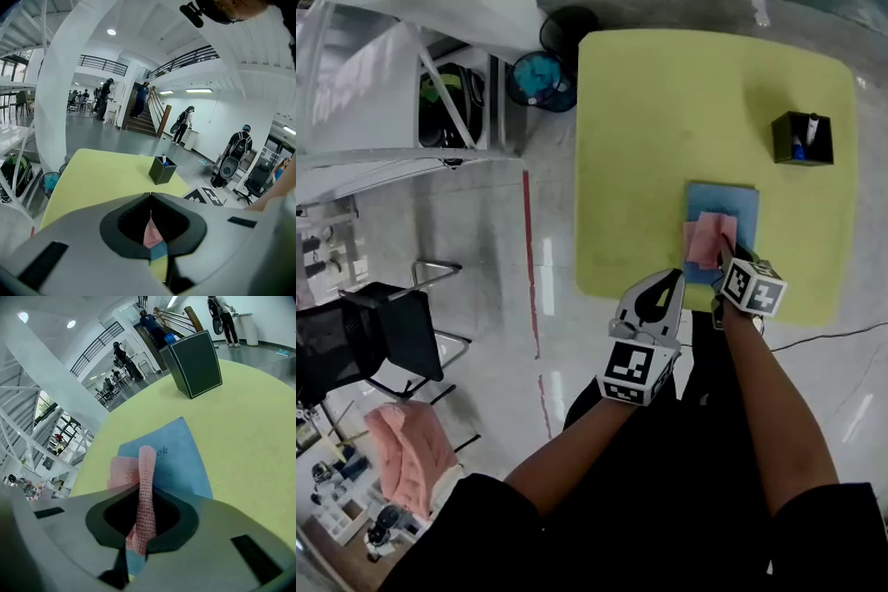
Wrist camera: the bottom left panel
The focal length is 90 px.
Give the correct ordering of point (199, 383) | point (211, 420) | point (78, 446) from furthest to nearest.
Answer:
point (78, 446), point (199, 383), point (211, 420)

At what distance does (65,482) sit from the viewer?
1814mm

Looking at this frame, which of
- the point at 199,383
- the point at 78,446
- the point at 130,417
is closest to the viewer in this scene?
the point at 199,383

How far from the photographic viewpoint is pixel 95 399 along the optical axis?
83.9 cm

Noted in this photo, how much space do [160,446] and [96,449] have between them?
265 mm

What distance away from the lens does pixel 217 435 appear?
0.350 ft

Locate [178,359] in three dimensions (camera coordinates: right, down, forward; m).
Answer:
(0.054, -0.145, 0.116)

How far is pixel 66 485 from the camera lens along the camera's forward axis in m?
1.708

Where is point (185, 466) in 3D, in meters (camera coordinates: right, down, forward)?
(0.044, 0.026, 0.100)

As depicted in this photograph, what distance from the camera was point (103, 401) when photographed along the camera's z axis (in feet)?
13.430

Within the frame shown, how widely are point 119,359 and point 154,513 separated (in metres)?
3.540

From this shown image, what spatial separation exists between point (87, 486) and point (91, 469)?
53 mm

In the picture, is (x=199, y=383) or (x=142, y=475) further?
(x=199, y=383)

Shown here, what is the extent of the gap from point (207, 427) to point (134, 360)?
3.082 metres

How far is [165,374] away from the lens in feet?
5.640

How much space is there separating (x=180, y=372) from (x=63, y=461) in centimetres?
96.2

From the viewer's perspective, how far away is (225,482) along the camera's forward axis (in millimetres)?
76

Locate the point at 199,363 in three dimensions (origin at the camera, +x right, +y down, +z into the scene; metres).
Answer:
(0.096, -0.145, 0.119)

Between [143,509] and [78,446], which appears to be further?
[78,446]

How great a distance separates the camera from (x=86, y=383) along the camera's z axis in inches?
175.51

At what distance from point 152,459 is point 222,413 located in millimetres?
131

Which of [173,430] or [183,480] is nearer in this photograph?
[183,480]

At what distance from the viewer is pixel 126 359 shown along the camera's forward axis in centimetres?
216.4
